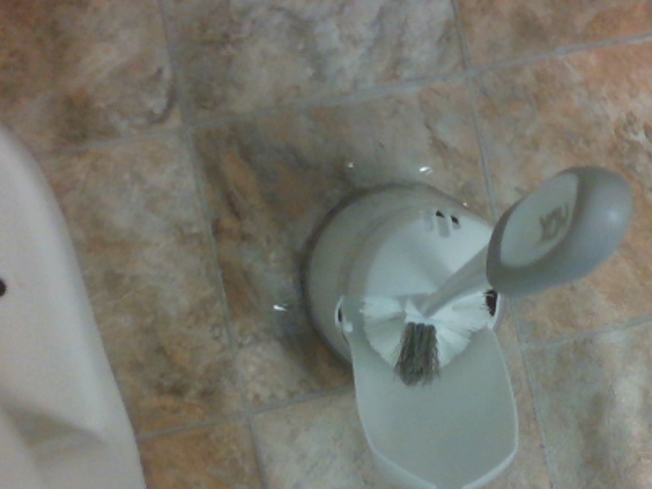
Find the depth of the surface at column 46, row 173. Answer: 672 mm
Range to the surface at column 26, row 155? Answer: 663 mm
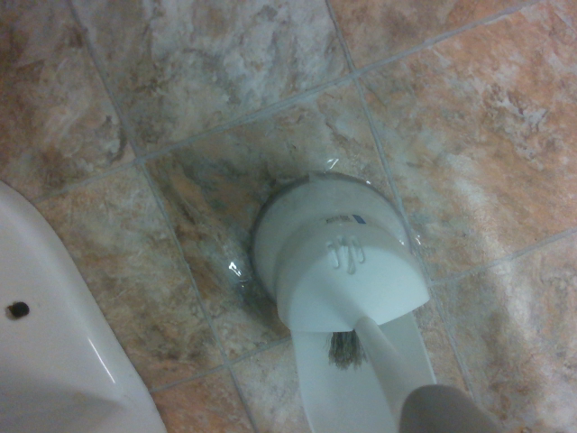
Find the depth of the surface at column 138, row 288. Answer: 353 mm
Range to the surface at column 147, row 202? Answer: 343 mm
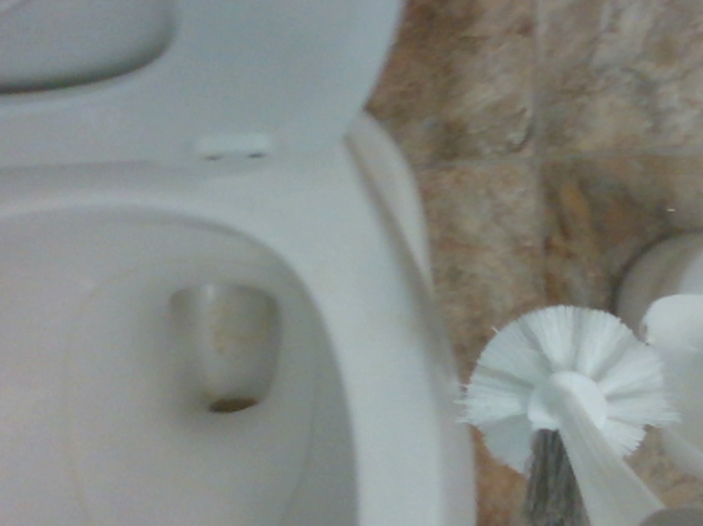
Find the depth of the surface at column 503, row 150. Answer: 881 mm
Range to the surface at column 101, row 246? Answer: 617 mm
